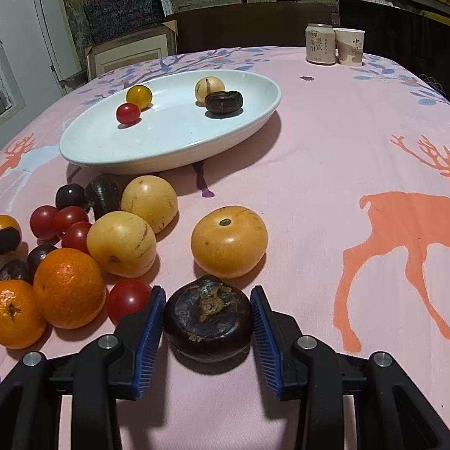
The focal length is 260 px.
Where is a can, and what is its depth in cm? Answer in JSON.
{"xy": [321, 42], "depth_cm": 39.6}
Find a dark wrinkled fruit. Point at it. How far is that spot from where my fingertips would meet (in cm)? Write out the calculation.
Where the fingertips would meet: pixel (211, 299), depth ≈ 12.9 cm
Dark wrinkled fruit: pixel (208, 322), depth ≈ 10.4 cm
Ahead = object depth − fingertip depth = 10.4 − 12.9 = -2.5 cm
Right of the fingertips ≈ -0.1 cm
Down from the fingertips ≈ 0.3 cm
Straight-line distance = √(ahead² + right² + down²) = √((-2.5)² + (-0.1)² + 0.3²) = 2.5 cm
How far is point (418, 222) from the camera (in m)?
0.146
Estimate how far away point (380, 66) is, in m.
0.401
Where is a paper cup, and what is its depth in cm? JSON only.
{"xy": [349, 40], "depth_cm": 37.5}
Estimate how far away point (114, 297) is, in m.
0.124
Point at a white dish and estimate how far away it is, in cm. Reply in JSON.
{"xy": [175, 134], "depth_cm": 26.5}
